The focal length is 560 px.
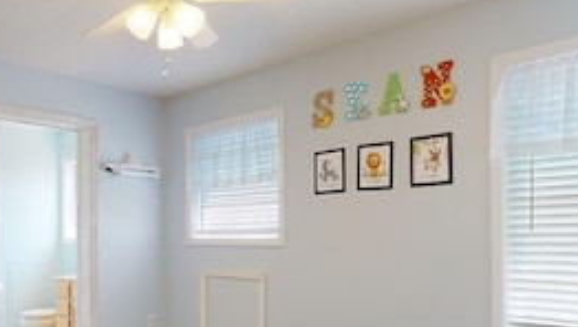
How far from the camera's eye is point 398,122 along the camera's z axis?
3.42 meters

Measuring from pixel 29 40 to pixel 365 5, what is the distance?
1931 mm

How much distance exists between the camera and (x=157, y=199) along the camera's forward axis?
4612mm

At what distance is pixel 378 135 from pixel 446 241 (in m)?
0.74

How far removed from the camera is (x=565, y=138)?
288 cm

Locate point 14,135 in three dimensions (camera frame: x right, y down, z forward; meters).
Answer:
(-2.93, -0.30, 5.60)

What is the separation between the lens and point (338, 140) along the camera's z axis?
12.1 ft

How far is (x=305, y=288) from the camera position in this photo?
3.72m

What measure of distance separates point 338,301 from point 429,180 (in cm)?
92

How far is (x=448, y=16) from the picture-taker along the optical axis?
129 inches

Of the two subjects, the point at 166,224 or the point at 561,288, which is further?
the point at 166,224

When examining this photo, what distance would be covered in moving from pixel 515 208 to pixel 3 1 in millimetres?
2762

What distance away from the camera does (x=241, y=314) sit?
402cm

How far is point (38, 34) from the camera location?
10.4 ft

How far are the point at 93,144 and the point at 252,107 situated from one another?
1.24 m

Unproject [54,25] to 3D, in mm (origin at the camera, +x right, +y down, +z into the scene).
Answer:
(-1335, -772, 3073)

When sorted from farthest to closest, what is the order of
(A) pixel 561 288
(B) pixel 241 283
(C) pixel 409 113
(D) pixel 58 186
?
(D) pixel 58 186 → (B) pixel 241 283 → (C) pixel 409 113 → (A) pixel 561 288

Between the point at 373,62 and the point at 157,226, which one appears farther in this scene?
the point at 157,226

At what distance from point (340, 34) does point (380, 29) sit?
0.72 ft

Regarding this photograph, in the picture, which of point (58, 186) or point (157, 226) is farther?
point (58, 186)

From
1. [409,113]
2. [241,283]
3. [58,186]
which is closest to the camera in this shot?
[409,113]

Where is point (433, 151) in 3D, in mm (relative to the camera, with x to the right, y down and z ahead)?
(734, -43, 3253)

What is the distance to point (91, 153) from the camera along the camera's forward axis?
4136mm
